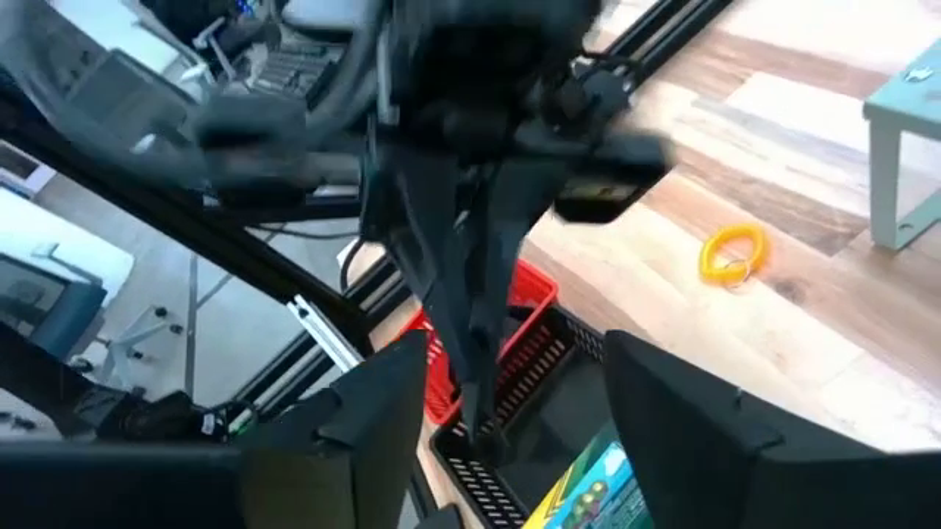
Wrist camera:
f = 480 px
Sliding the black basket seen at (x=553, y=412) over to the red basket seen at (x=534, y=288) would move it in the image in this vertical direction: up.
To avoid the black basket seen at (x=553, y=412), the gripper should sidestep left.
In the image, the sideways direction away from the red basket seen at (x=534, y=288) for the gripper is left.
